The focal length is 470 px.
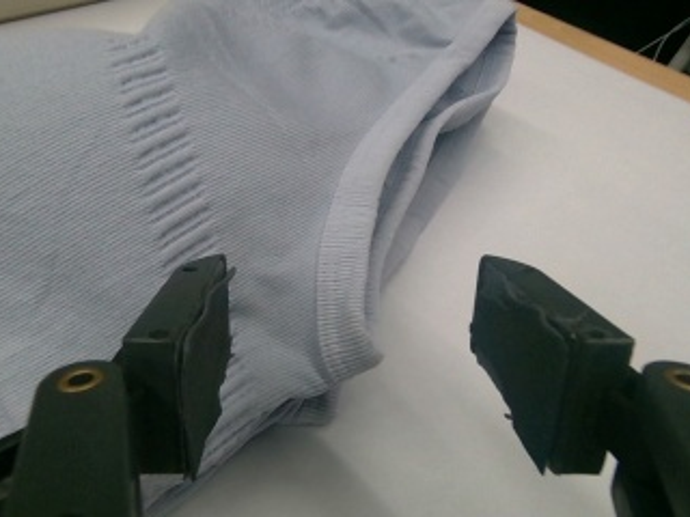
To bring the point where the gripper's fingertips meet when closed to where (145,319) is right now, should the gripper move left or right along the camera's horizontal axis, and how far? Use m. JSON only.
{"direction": "left", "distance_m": 0.032}

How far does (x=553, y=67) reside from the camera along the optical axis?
32.3 cm

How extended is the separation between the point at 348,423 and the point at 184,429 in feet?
0.28

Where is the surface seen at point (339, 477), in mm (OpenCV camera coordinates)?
(-2, 63, 134)

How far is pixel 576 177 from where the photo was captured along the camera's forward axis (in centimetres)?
24.6

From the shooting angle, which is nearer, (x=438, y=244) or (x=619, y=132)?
(x=438, y=244)

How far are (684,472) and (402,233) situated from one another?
150 millimetres

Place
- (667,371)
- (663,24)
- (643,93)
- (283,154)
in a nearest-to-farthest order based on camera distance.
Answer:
(667,371), (283,154), (643,93), (663,24)

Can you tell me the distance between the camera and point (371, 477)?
0.444 feet

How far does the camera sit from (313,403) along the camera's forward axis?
0.474 feet

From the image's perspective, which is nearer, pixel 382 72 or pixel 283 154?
pixel 283 154

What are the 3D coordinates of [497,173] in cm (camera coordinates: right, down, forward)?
(7.5, -4.2, 23.8)

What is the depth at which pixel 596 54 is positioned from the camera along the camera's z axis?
1.290 feet

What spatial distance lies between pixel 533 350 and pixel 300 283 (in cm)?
7.0

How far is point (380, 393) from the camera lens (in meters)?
0.15

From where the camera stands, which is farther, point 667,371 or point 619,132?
point 619,132

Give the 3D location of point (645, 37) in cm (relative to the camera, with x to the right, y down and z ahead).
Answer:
(98.6, -72.8, 160.6)

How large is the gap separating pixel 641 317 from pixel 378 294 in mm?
106

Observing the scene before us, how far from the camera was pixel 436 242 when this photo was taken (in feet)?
0.66

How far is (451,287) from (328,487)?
89mm

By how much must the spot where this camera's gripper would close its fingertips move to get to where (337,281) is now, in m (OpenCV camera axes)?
(-0.003, 0.000, 0.017)

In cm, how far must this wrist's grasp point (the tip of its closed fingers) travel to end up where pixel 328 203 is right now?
4.9

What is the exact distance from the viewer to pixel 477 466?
0.468 ft

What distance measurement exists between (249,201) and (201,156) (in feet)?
0.07

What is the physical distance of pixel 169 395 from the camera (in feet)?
0.21

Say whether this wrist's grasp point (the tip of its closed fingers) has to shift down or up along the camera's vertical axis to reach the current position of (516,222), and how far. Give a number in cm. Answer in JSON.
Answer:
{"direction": "up", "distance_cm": 2.2}

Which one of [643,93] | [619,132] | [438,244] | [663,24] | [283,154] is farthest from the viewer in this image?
[663,24]
